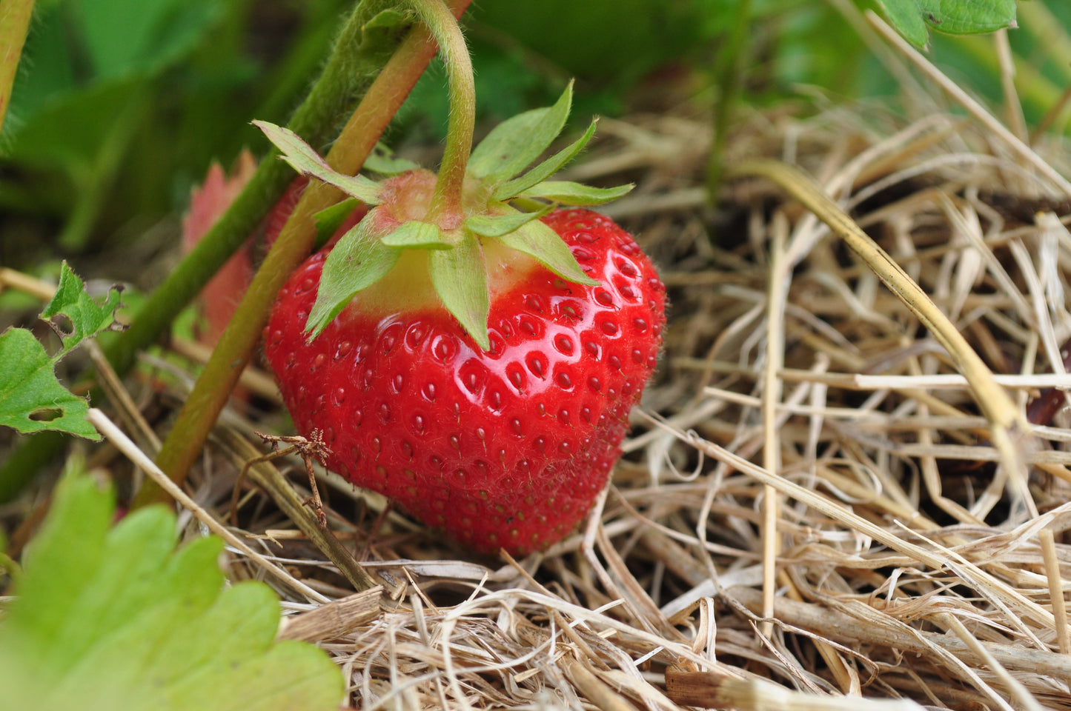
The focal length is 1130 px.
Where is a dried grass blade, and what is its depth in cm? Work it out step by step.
Position in the image: (919, 307)
Edges: (771, 160), (1035, 513)
Span in the image = √((1035 - 771)² + (513 - 160)²) = 441 px
True span ≈ 4.2 cm
Distance = focal length · true span / span in the image = 1130 · 4.2 / 441 = 10.8 cm
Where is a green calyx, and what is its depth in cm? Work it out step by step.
Position in the image: (456, 226)
Edges: (327, 255), (630, 187)
Span in the image = √((630 - 327)² + (255 - 187)²) = 311 px
True span ≈ 2.8 cm
Distance = focal length · true span / span in the image = 1130 · 2.8 / 311 = 10.2 cm
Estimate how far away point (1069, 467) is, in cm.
12.2
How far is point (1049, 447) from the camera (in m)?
0.125
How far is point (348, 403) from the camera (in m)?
0.103
